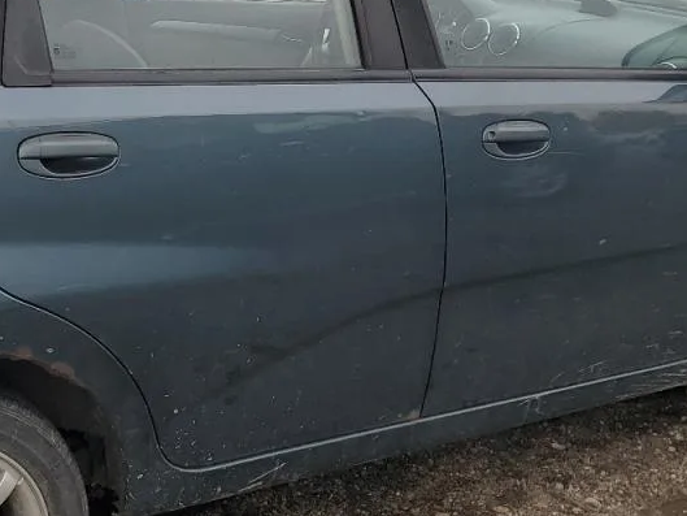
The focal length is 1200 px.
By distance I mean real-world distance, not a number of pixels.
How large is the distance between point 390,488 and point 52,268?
146 centimetres

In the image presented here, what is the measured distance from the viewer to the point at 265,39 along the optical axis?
264 cm

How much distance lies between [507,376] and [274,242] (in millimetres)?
798

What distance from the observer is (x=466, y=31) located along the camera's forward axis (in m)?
2.88

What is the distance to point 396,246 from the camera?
2.65 metres

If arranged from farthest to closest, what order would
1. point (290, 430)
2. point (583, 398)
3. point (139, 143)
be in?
1. point (583, 398)
2. point (290, 430)
3. point (139, 143)

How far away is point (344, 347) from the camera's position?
106 inches

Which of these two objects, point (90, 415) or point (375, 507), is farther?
point (375, 507)

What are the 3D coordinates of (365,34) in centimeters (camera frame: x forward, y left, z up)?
(263, -5, 49)

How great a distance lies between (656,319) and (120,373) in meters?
1.48

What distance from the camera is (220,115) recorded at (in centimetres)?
239

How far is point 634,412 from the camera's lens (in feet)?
12.9

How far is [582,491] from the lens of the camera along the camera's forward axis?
3427 millimetres

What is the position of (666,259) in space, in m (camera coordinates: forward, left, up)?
(3.13, -0.80, 0.00)

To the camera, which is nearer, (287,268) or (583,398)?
(287,268)

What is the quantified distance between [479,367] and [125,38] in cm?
114

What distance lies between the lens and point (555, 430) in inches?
149

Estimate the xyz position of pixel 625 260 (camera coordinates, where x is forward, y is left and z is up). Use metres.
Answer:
(3.05, -0.68, 0.00)

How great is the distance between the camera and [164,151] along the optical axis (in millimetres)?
2319

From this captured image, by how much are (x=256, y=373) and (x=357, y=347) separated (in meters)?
0.25

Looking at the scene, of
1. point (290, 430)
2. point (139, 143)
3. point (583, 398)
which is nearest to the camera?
point (139, 143)

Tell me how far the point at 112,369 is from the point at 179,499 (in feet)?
1.31

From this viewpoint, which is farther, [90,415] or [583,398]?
[583,398]
